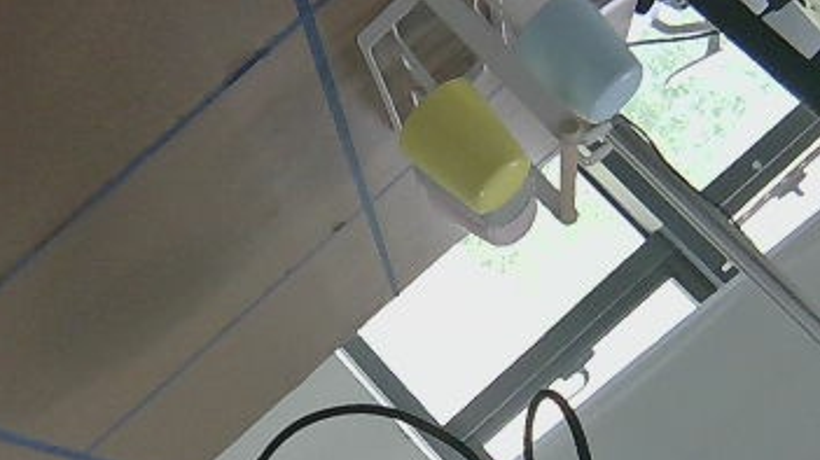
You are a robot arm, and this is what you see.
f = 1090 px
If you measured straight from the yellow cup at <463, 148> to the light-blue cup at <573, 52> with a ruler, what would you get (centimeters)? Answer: 10.9
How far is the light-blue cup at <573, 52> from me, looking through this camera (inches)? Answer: 32.0
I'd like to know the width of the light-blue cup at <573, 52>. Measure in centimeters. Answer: 6.5
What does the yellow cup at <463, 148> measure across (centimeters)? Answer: 6.8
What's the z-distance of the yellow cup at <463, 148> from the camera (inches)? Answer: 31.9
